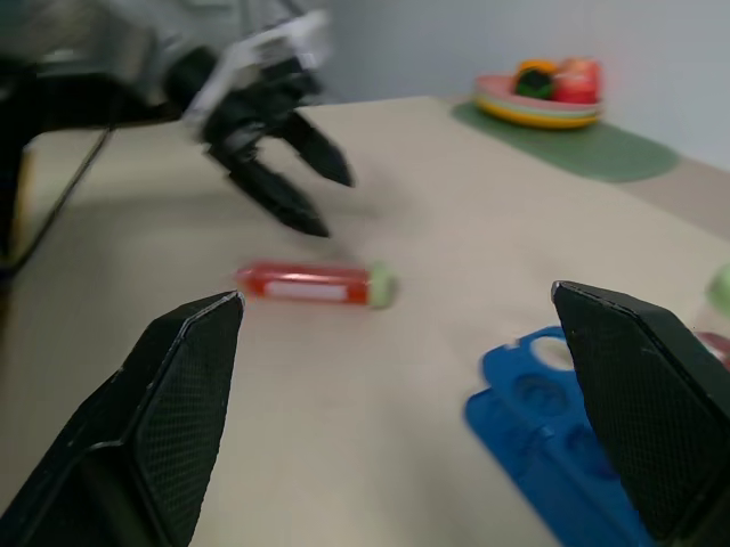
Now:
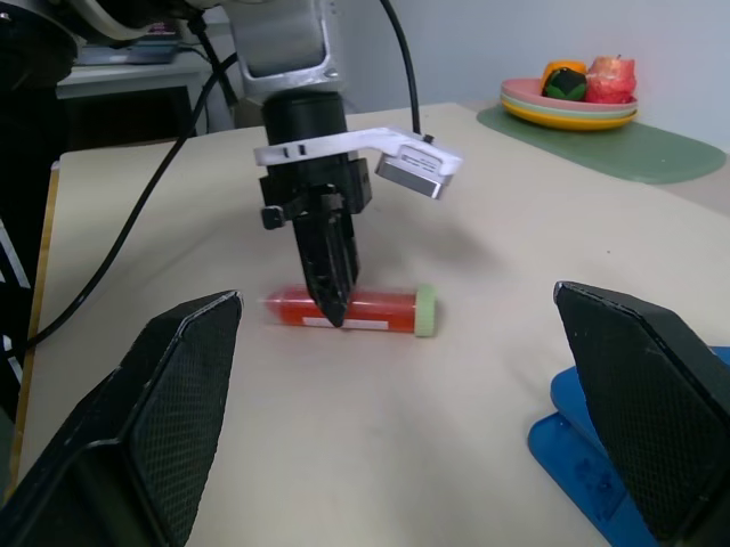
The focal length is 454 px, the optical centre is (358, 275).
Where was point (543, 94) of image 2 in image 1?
[514, 91]
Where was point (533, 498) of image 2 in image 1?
[462, 460]
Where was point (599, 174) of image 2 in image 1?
[560, 171]
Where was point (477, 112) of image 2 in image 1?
[450, 106]
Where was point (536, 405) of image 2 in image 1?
[472, 379]
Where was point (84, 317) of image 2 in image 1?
[46, 286]
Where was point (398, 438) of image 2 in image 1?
[342, 404]
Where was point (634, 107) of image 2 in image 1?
[599, 108]
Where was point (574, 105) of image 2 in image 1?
[542, 104]
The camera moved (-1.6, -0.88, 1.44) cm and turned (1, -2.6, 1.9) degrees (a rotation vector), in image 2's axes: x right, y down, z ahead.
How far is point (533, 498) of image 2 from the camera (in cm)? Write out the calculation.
Same point in image 1: (462, 460)
Lens distortion: small
Corrected for the turn = (462, 460) rotated by (-1, 2.6, -1.9) degrees = (491, 468)
Parallax in x = 491 − 533 = -42 px
Pixels from centre = 491 − 358 = 133 px
Depth = (focal length × move right − pixels from centre × move ahead) ÷ parallax = (454 × (-1.6) − 133 × 1.44) ÷ (-42) = (-726.4 − 191.52) ÷ (-42) = -917.92 ÷ (-42) = 21.9 cm
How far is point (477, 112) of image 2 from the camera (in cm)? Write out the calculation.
Same point in image 1: (450, 106)
Lens distortion: small
Corrected for the turn = (450, 106) rotated by (-1, 2.6, -1.9) degrees = (465, 110)
Parallax in x = 465 − 477 = -12 px
Pixels from centre = 465 − 358 = 107 px
Depth = (focal length × move right − pixels from centre × move ahead) ÷ parallax = (454 × (-1.6) − 107 × 1.44) ÷ (-12) = (-726.4 − 154.08) ÷ (-12) = -880.48 ÷ (-12) = 73.4 cm
